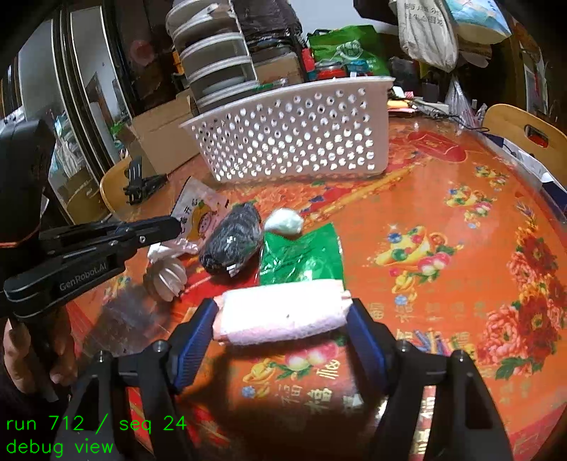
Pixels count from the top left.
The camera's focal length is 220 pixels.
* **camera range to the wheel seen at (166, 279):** 171 millimeters.
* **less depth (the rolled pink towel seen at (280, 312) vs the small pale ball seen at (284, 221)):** The rolled pink towel.
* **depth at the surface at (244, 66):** 542 millimeters.
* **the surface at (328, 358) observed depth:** 118 millimeters.
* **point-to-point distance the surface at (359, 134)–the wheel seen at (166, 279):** 244 millimeters.
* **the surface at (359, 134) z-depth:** 209 millimeters.
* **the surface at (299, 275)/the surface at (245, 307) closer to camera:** The surface at (245, 307).
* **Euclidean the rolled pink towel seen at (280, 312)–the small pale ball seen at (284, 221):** 99 millimeters.
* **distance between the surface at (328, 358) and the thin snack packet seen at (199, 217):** 159 millimeters.
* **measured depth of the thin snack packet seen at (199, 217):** 191 millimeters.
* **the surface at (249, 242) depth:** 170 millimeters.
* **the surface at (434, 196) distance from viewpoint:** 198 millimeters.
